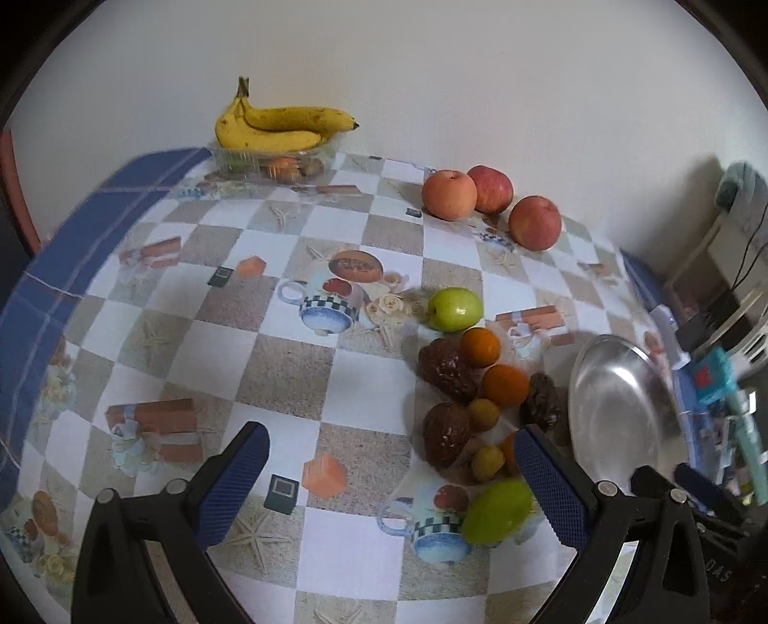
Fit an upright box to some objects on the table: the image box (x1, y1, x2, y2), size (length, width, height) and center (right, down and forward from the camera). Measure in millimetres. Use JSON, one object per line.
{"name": "dark brown wrinkled fruit", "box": [423, 403, 471, 469], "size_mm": [42, 31, 28], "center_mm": [41, 86, 187]}
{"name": "orange fruit", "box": [481, 364, 529, 408], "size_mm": [38, 28, 30], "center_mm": [92, 61, 216]}
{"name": "green apple", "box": [428, 288, 483, 333], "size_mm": [46, 30, 34], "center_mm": [60, 3, 250]}

